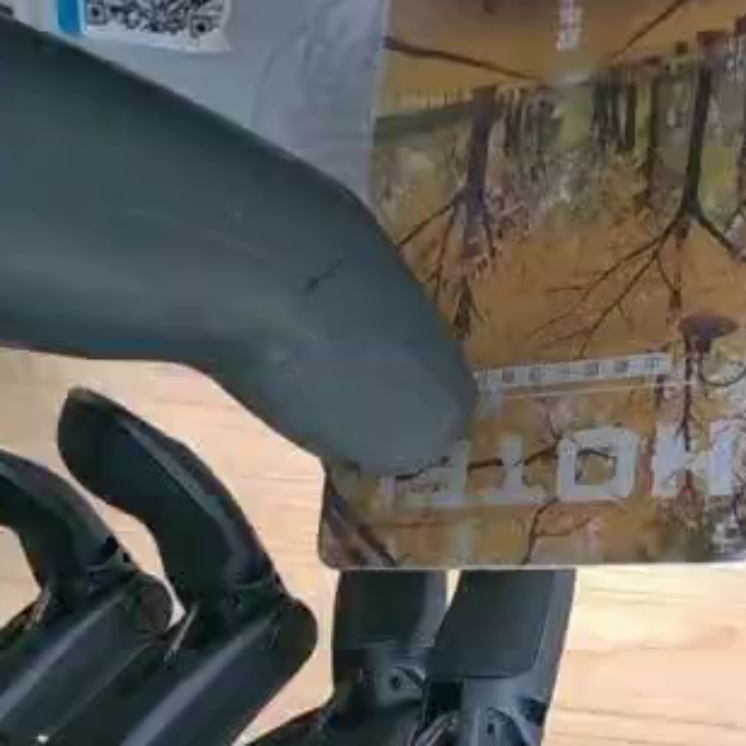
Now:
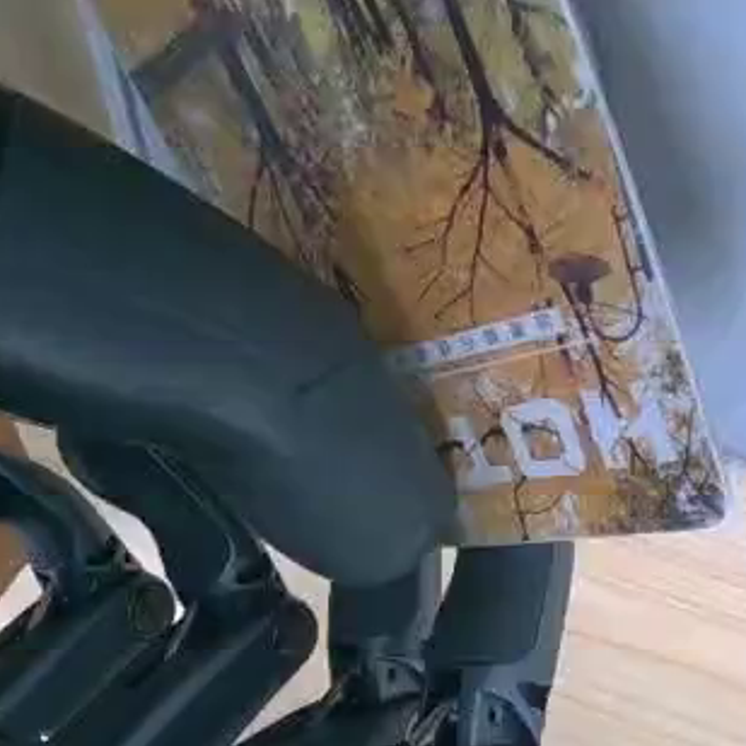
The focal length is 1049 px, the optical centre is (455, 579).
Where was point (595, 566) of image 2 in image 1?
hidden
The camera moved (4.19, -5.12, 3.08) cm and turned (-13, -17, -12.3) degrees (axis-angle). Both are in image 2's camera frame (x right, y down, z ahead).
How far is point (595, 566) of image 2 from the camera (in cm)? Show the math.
Same point in image 1: hidden, so can't triangulate
Depth ≈ 21.1 cm
